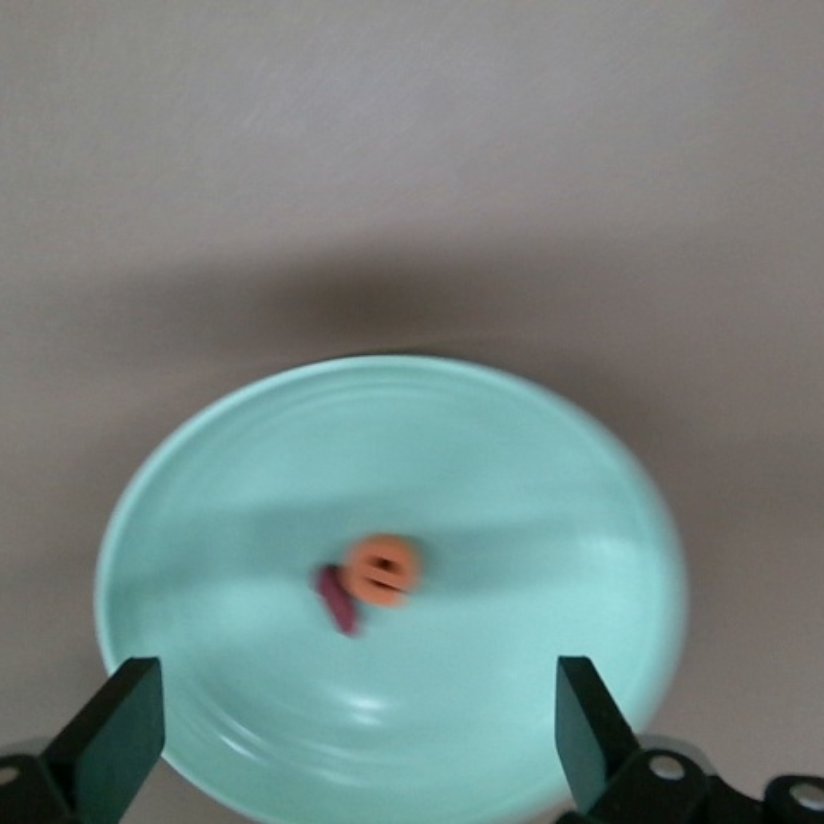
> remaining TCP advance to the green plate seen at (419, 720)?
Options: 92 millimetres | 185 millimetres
92 millimetres
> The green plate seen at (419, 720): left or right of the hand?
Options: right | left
right
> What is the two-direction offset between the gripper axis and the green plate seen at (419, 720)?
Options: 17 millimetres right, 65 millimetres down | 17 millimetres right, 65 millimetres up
17 millimetres right, 65 millimetres down
